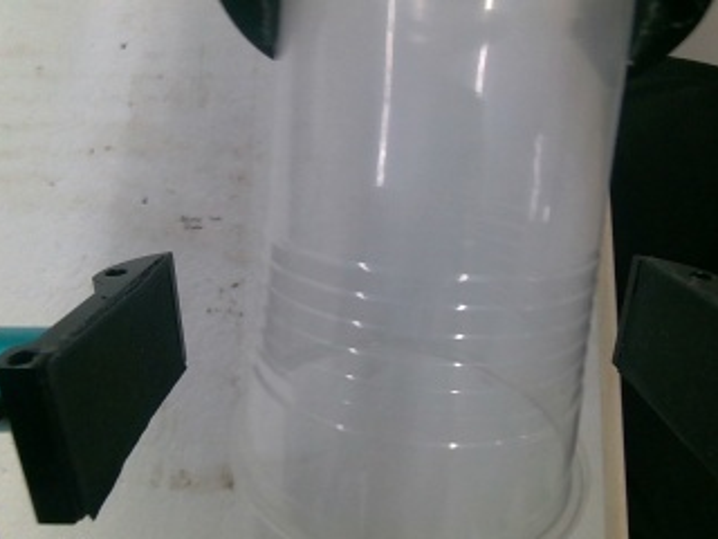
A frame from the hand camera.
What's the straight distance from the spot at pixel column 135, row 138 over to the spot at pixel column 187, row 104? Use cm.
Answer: Estimated: 2.5 centimeters.
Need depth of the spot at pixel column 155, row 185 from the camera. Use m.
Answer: About 0.193 meters.
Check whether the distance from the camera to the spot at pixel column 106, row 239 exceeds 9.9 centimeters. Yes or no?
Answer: Yes
